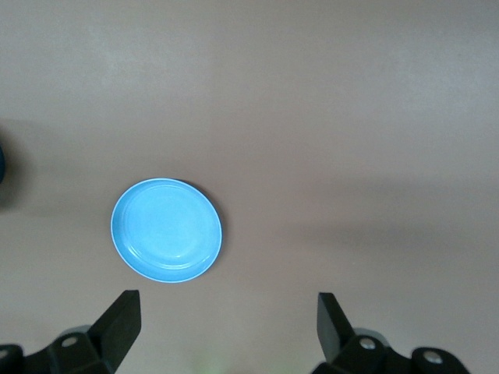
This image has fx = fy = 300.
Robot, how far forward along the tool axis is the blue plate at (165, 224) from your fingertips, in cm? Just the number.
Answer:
38.1
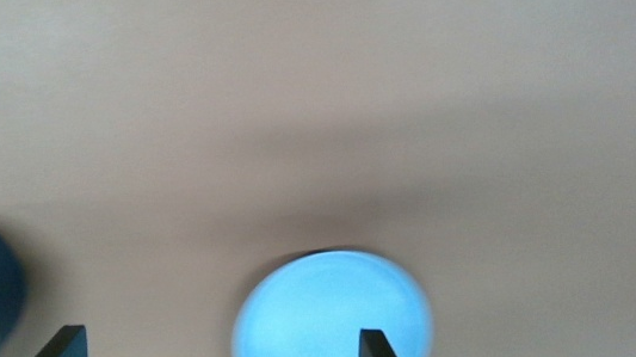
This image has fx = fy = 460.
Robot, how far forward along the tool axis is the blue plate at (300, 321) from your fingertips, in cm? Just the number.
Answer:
30.1
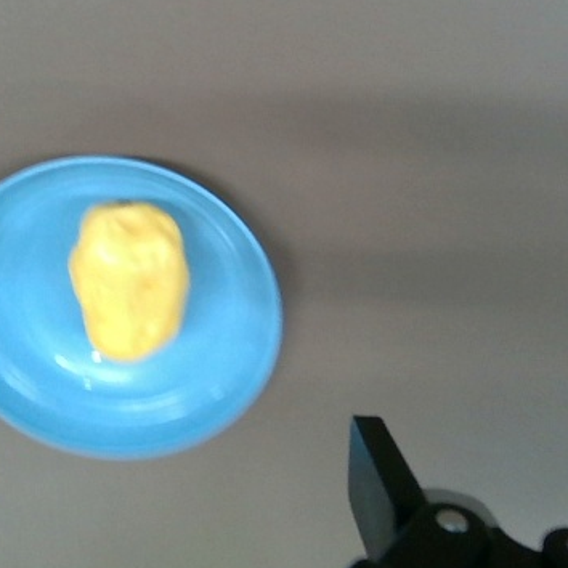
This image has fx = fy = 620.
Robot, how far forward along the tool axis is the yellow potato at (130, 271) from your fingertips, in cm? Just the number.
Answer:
15.4
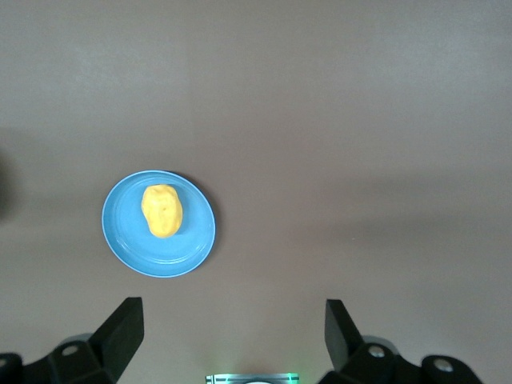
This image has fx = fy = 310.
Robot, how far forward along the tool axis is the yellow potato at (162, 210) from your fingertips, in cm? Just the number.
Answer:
33.7
